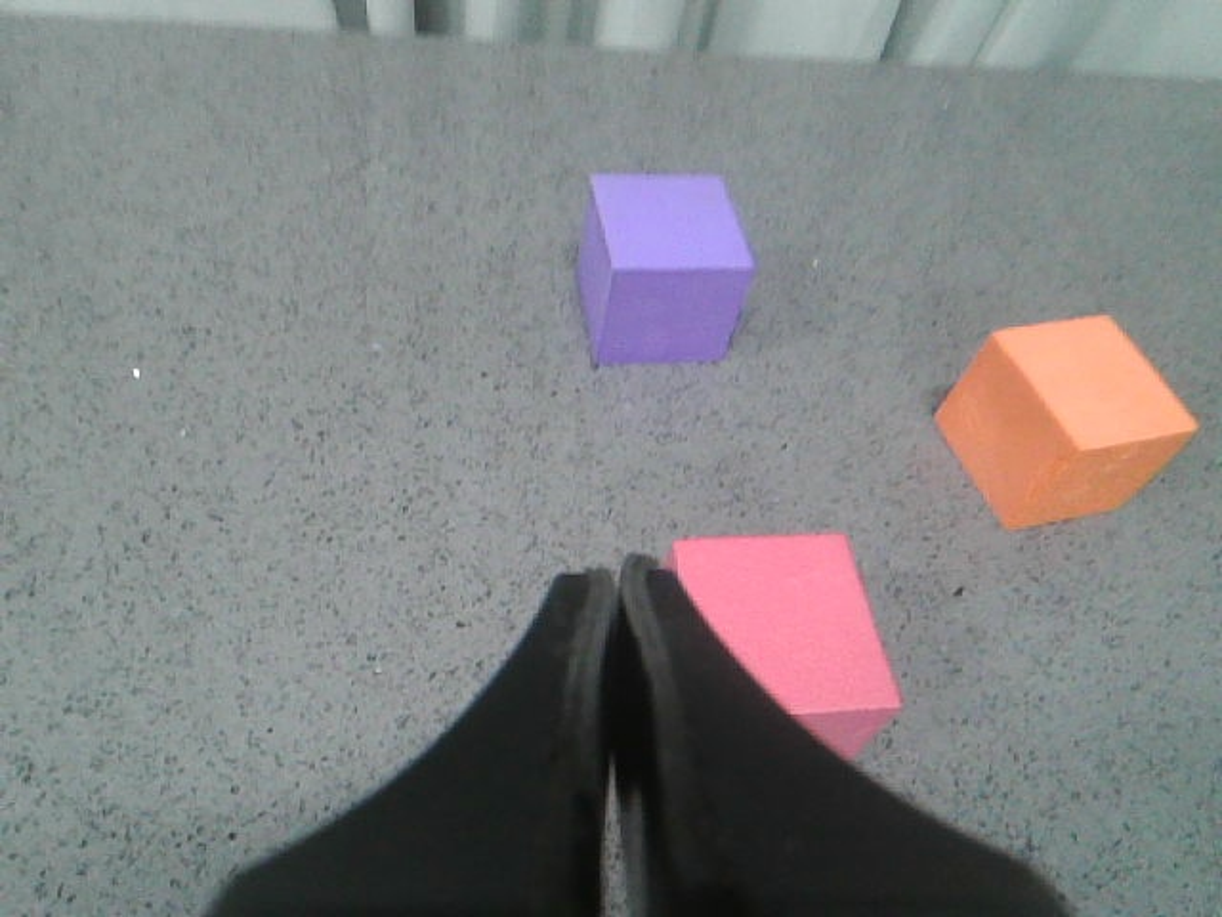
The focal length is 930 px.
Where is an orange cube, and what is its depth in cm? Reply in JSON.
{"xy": [1058, 419], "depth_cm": 35.6}
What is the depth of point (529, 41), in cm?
59.3
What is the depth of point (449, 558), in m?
0.35
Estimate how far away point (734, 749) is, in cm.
7.6
